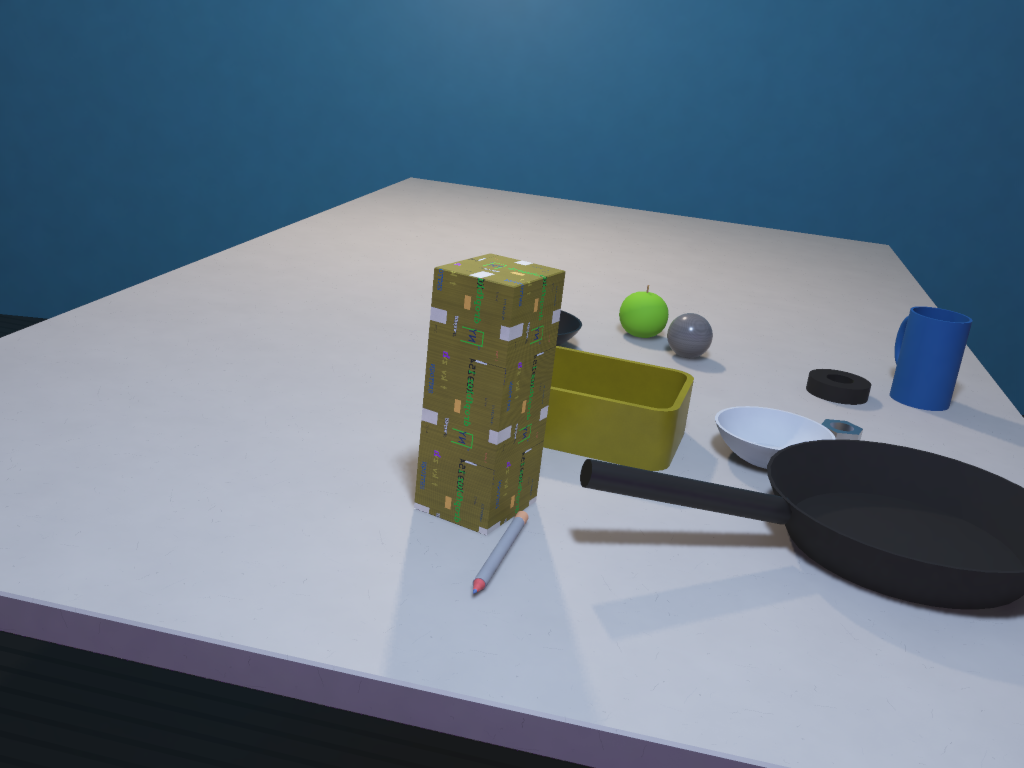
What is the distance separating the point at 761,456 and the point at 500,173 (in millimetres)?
2466

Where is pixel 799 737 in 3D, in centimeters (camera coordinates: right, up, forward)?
(16.7, -20.6, 59.5)

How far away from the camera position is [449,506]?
798 mm

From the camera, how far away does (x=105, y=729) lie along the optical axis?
5.196ft

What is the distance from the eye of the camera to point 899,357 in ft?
3.990

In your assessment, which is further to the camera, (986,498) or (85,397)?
(85,397)

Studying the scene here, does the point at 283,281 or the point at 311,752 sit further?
the point at 311,752

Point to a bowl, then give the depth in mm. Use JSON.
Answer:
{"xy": [765, 431], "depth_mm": 1034}

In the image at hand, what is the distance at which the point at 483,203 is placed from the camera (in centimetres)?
221.9

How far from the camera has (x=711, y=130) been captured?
3.248 m

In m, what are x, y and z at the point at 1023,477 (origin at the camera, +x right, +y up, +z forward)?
(0.514, -0.094, 1.027)

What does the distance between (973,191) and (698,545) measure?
2.952 metres

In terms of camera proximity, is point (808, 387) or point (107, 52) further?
point (107, 52)

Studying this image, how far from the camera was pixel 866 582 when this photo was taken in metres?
0.769

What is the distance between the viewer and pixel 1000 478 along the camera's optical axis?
0.895 metres

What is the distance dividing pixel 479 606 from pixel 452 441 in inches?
5.57

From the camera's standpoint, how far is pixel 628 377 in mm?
1055

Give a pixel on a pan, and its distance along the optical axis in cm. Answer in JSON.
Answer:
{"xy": [874, 512], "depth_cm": 89.7}

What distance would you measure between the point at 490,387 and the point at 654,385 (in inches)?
13.31
